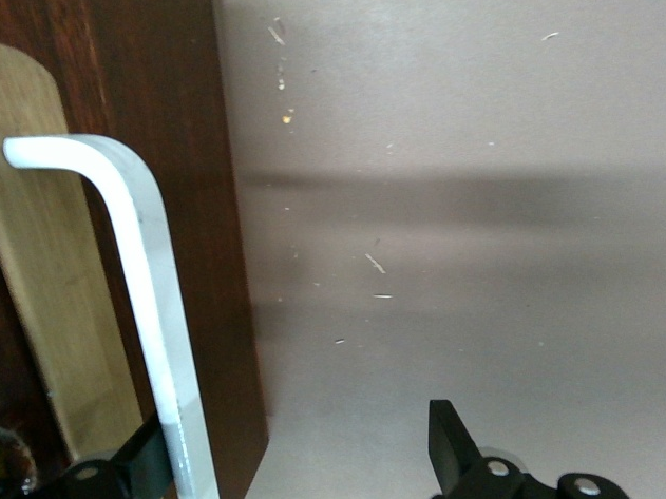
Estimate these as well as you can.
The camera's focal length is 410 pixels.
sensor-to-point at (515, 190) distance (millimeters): 227
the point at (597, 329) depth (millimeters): 244
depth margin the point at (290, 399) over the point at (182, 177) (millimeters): 116
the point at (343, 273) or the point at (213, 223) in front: point at (213, 223)
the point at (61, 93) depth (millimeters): 133
